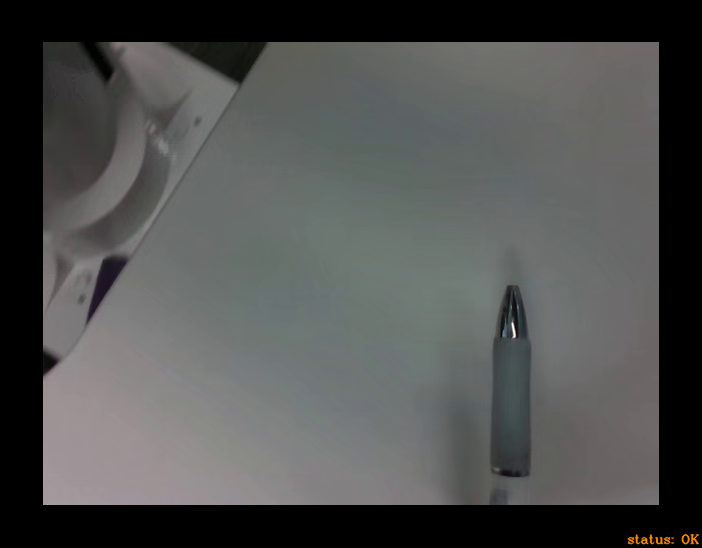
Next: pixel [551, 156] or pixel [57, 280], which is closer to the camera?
pixel [551, 156]
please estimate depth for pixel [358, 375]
approx. 0.21 m
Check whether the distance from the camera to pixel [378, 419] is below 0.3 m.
yes
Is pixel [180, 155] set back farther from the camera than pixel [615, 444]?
yes
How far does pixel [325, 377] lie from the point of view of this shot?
approx. 0.21 m
